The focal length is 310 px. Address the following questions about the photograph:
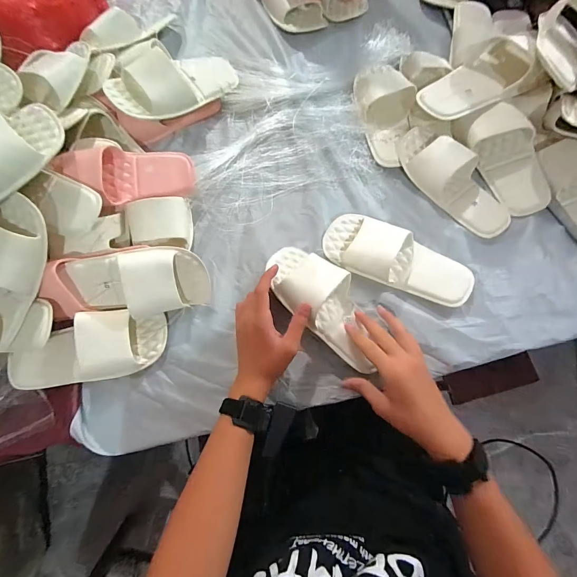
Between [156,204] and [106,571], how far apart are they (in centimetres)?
85.6

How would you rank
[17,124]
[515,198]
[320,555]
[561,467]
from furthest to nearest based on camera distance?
[561,467] → [515,198] → [17,124] → [320,555]

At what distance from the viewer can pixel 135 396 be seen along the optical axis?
0.471 m

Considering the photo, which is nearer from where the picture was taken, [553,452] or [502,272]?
[502,272]

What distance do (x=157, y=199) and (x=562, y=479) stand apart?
141.2 centimetres

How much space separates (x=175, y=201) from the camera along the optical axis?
523 millimetres

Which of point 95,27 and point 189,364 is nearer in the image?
point 189,364

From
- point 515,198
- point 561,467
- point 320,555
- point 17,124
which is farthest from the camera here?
point 561,467

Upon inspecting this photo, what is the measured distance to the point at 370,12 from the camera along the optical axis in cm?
68.6

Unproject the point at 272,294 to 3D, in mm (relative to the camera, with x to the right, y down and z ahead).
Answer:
(-23, 8, 468)

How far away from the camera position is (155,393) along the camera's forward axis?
470 millimetres

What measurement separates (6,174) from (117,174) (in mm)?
145

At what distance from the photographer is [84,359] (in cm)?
45.1

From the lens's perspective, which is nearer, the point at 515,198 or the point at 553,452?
the point at 515,198

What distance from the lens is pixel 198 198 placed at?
54.5 cm

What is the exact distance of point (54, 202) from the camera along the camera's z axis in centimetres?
46.6

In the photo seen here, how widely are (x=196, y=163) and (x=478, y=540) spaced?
67.7 centimetres

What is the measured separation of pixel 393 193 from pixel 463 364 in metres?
0.303

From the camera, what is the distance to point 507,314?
0.480 meters

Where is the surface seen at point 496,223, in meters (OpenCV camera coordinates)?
(0.345, -0.108, 0.521)

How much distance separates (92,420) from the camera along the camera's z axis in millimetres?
472

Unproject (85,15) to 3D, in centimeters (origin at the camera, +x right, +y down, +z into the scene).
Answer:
(-40.8, -55.0, 63.0)

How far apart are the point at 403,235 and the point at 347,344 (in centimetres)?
18.4
